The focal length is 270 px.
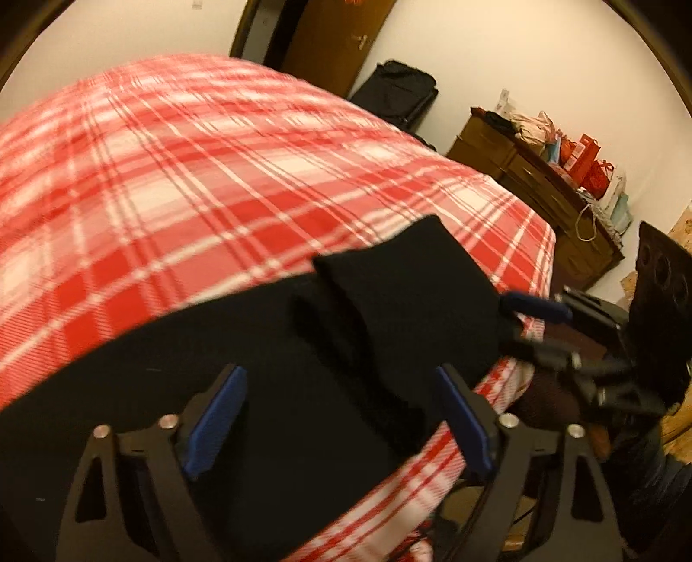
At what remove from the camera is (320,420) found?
0.424 ft

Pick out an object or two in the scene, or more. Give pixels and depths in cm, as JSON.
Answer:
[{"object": "red-and-white plaid bed", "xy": [181, 182], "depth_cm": 20.8}]

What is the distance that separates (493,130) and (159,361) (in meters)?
1.597

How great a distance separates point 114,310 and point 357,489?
0.185m

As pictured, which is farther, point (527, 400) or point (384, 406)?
point (527, 400)

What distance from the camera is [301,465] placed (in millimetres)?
114

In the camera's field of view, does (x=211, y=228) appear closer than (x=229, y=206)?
Yes

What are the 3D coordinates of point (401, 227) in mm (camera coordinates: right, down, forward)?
(61, -65, 245)

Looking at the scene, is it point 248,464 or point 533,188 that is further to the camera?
point 533,188

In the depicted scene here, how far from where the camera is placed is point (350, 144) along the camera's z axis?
37.9cm

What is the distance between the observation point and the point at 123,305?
0.429ft

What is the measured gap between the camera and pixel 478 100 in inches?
52.42

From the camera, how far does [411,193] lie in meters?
0.296

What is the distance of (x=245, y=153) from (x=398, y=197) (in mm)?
190

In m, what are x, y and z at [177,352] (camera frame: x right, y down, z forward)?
(-0.086, 0.031, 0.122)

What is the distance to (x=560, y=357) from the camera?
0.347 ft

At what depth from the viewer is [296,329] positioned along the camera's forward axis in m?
0.151

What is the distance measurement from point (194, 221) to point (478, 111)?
5.011 feet
